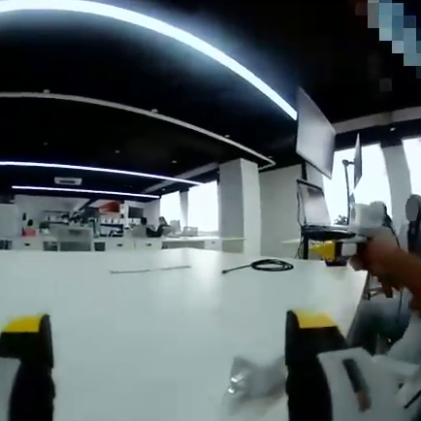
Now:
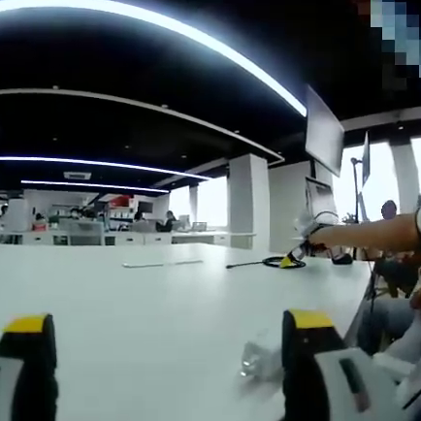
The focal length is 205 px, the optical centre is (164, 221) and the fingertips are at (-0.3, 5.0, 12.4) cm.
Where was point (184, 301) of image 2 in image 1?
[172, 308]
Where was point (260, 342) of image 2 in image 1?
[250, 356]
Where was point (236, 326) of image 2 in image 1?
[228, 334]
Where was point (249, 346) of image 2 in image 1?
[238, 361]
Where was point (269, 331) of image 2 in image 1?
[261, 343]
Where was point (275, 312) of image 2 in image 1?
[268, 319]
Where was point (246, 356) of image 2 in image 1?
[235, 371]
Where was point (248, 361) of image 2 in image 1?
[237, 377]
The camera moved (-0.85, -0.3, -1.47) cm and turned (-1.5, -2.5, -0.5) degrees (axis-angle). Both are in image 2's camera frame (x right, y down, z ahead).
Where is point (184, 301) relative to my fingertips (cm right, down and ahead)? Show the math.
In image 1: (172, 308)
Lens distortion: small
Corrected for the turn = (172, 308) rotated by (1.5, 2.5, 0.5) degrees = (180, 302)
Disparity in x = 180 − 184 = -4 px, too small to triangulate
Estimated depth ≈ 34.8 cm
Right of the camera ≈ 3.6 cm
Down from the camera ≈ 14.4 cm
From the fingertips = (right, down, depth) − fingertips = (3.6, 14.4, 34.8) − (-0.3, 5.0, 12.4) = (3.9, 9.4, 22.4) cm
Between the fingers? no
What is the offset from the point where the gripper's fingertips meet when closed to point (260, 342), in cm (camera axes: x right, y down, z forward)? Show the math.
In image 1: (250, 356)
Lens distortion: significant, but it mostly cancels in the depth
Corrected for the turn = (250, 356) rotated by (1.5, 2.5, 0.5) degrees = (258, 352)
Disparity in y = 352 − 342 = 10 px
Pixels from centre = 352 − 221 = 131 px
Depth = (focal length × move down − pixels from centre × move ahead) ÷ disparity = (205 × (-0.3) − 131 × (-1.47)) ÷ 10 = (-61.5 − (-192.57)) ÷ 10 = 131.07 ÷ 10 = 13.1 cm
Right of the camera ≈ 7.7 cm
Down from the camera ≈ 9.8 cm
From the fingertips = (right, down, depth) − fingertips = (7.7, 9.8, 13.1) − (-0.3, 5.0, 12.4) = (8.0, 4.8, 0.7) cm
Between the fingers? no
